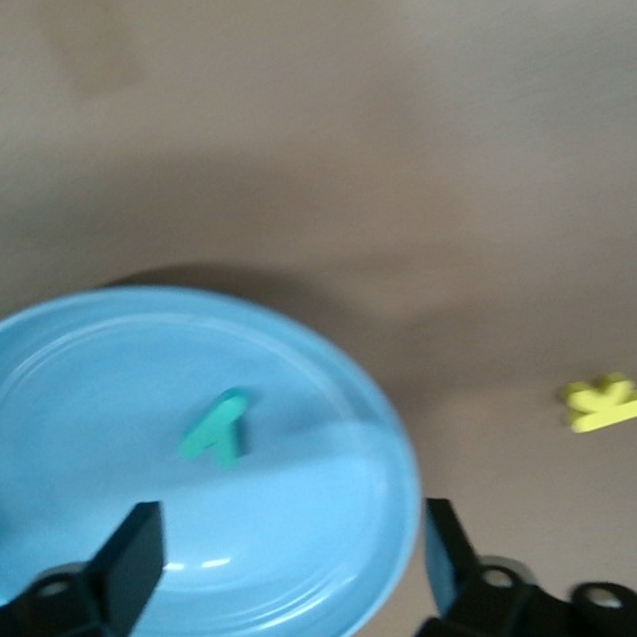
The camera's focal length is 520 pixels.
jaw alignment to the blue plate at (55, 395) ... 95 mm to the left / 30 mm up
the blue plate at (55, 395) offset from the fingertips along pointing direction ... 38 mm
